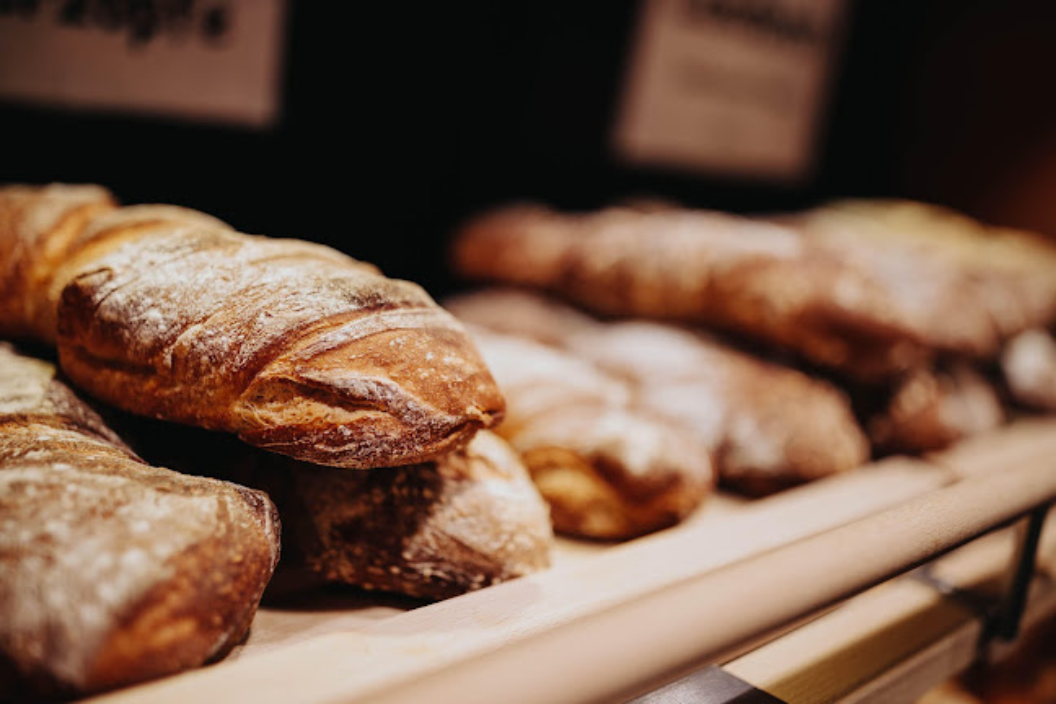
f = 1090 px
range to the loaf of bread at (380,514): 44.7 cm
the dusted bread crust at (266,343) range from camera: 41.2 cm
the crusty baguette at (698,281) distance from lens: 72.3 cm
